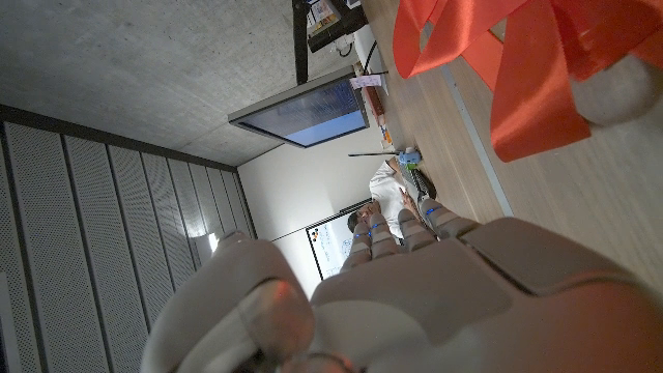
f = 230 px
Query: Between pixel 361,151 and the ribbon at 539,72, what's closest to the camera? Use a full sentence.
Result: Depth-wise, of pixel 361,151 and the ribbon at 539,72, the nearer is the ribbon at 539,72.
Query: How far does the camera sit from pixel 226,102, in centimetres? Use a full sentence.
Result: Pixel 226,102 lies at roughly 160.4 cm from the camera.
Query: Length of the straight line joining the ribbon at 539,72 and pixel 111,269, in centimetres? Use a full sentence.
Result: Measured point to point, the ribbon at 539,72 and pixel 111,269 are 172.9 cm apart.
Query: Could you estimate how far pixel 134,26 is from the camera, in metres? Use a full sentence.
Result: The z-distance from the camera to pixel 134,26 is 0.944 m.
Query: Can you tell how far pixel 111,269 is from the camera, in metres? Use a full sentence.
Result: Pixel 111,269 lies at roughly 1.213 m from the camera.
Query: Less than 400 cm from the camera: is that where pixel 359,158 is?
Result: Yes.
